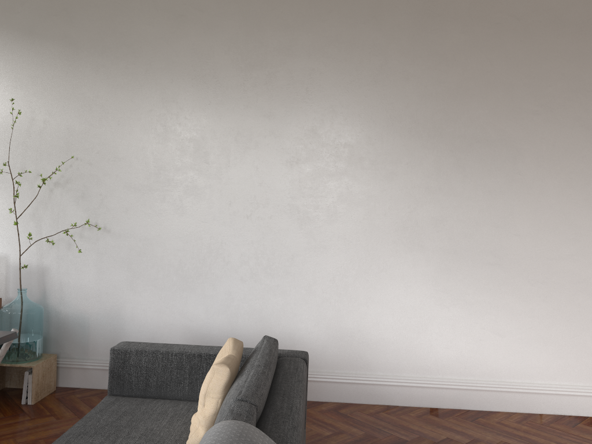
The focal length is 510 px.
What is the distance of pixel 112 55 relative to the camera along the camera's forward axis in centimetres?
424

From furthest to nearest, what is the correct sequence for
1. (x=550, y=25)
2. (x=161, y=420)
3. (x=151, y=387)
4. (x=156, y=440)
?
(x=550, y=25) > (x=151, y=387) > (x=161, y=420) > (x=156, y=440)

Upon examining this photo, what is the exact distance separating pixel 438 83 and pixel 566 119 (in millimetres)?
1060

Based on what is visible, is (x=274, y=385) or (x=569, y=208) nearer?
(x=274, y=385)

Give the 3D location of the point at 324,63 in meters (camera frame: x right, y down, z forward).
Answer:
(0.23, -1.38, 4.17)

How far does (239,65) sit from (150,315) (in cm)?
220

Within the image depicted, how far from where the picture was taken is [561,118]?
13.4ft

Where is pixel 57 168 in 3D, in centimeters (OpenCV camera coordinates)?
(-187, -51, 401)

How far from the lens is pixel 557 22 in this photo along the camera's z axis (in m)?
4.08

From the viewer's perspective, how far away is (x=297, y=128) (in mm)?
4191

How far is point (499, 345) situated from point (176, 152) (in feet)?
10.1

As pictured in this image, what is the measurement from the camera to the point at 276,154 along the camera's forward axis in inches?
165

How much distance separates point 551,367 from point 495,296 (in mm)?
735

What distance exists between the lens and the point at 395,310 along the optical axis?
420cm

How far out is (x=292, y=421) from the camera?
214 centimetres

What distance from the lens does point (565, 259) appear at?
13.5 feet

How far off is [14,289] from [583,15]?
5.16 metres

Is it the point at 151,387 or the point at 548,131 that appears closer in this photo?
the point at 151,387

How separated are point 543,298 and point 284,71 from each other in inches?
110

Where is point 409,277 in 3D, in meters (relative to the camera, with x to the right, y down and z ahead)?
(0.92, 0.36, 4.19)

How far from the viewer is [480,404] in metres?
4.17

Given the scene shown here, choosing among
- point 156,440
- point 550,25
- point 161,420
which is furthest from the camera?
point 550,25
